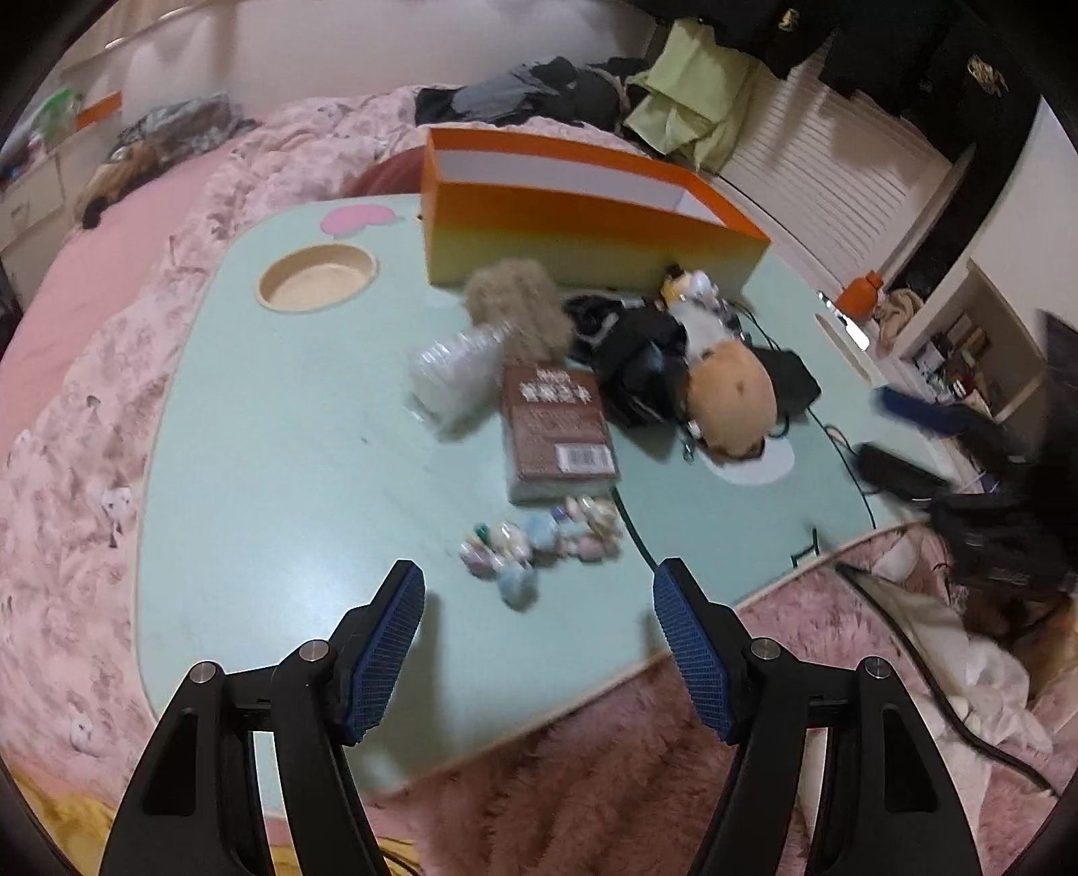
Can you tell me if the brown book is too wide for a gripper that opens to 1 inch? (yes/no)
Yes.
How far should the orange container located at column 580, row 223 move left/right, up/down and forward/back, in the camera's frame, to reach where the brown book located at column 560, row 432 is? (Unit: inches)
Left 0.6 inches / down 4.8 inches / back 1.8 inches.
